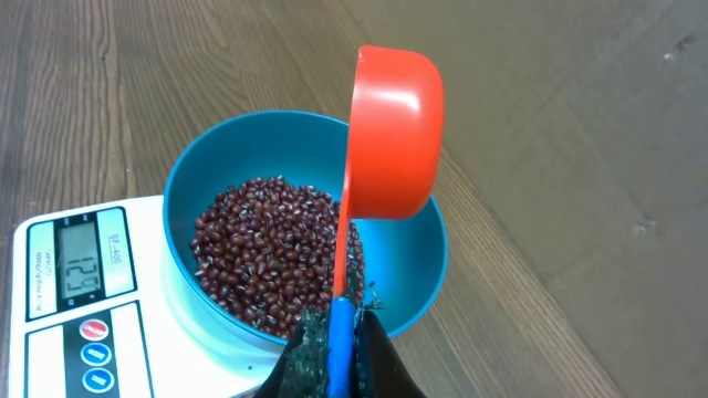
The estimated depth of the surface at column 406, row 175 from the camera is 0.108 metres.
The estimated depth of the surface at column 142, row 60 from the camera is 0.389 metres.
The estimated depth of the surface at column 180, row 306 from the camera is 0.215 metres.
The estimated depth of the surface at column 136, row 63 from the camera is 0.383 metres.
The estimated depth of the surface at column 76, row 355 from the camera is 0.197 metres.
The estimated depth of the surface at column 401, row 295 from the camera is 0.233 metres.
